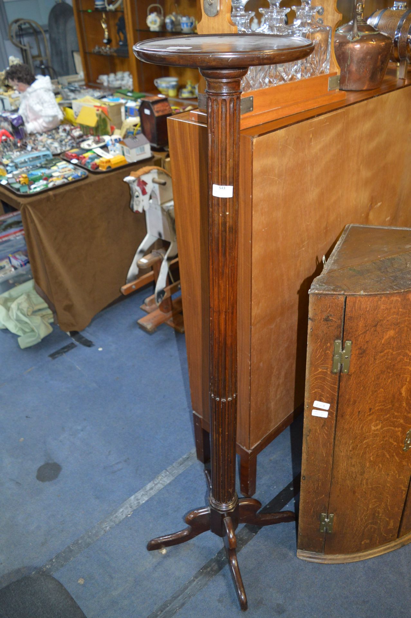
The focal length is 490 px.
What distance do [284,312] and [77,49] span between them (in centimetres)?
541

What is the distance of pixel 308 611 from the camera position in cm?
158

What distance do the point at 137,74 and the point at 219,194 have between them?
148 inches

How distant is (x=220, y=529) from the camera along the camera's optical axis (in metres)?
1.71

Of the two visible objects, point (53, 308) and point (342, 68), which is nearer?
point (342, 68)

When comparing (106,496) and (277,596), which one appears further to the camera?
(106,496)

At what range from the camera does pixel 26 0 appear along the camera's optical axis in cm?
535

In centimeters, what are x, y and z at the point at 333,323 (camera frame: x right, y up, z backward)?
(33, -4, -128)

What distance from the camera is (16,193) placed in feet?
8.46

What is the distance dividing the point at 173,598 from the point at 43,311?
184cm

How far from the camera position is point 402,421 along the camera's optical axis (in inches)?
56.5

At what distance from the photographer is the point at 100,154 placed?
301 centimetres

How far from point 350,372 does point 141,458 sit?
1.15 metres

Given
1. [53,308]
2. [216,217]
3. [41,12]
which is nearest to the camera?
[216,217]

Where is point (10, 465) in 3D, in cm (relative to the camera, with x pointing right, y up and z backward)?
(-84, -68, -213)

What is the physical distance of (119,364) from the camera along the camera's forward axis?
2672mm

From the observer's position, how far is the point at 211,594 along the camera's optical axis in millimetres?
1644

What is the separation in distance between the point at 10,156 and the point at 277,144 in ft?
7.73

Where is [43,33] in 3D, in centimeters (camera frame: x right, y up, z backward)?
(-176, 300, -538)

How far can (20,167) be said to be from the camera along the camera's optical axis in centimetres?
297

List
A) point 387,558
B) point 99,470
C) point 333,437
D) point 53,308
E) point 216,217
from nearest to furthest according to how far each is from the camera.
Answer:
point 216,217 < point 333,437 < point 387,558 < point 99,470 < point 53,308

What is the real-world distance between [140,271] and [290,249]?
5.69ft

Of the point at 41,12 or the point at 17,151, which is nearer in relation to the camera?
the point at 17,151
